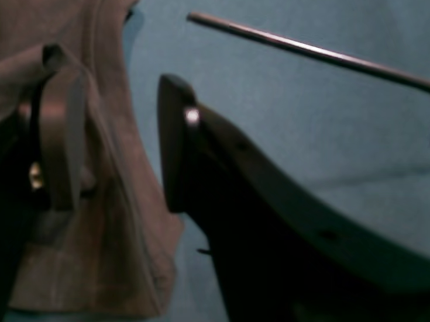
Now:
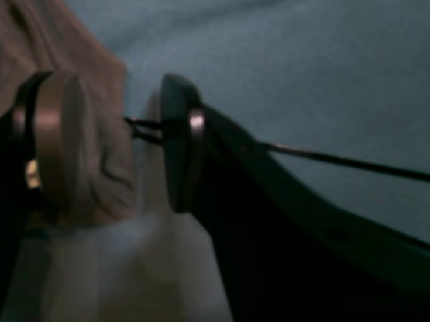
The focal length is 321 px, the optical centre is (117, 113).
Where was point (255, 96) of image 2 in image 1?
hidden
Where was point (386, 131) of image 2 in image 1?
hidden
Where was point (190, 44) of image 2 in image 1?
hidden
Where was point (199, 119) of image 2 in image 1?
on the gripper
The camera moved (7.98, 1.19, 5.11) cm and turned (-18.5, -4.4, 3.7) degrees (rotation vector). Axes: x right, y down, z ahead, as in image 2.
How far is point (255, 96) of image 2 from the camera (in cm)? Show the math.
Same point in image 1: hidden, so can't triangulate
Estimated depth: about 12.1 cm
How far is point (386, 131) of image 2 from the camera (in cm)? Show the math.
Same point in image 1: hidden, so can't triangulate
Estimated depth: about 11.5 cm
